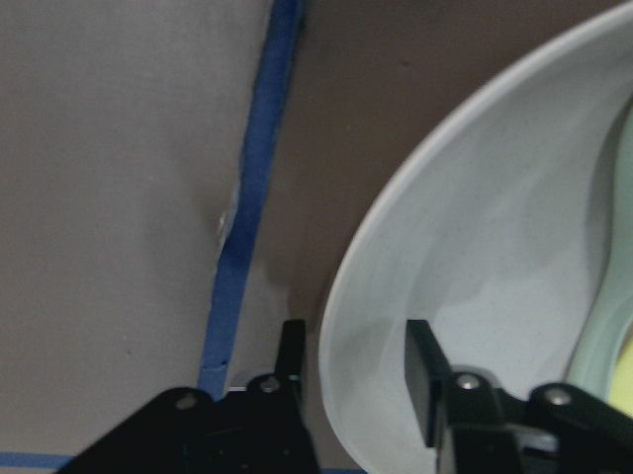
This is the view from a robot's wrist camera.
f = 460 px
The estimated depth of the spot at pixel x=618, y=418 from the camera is 9.7 cm.
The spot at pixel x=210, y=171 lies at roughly 13.1 cm from the camera.
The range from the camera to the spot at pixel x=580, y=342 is 17.6 cm.
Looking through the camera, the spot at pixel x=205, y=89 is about 11.9 cm away.
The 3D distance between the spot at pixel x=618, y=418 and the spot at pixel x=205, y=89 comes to 12.2 cm.
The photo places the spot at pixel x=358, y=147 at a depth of 13.2 cm.
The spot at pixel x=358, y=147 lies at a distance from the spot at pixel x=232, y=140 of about 3.5 cm.
